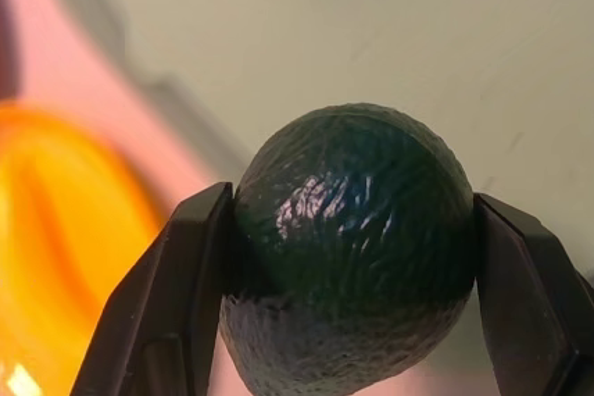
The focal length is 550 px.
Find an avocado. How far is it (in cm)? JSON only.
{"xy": [353, 267], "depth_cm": 10.2}
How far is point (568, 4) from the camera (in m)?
0.17
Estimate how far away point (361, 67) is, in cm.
20.9
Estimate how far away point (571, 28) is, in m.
0.17
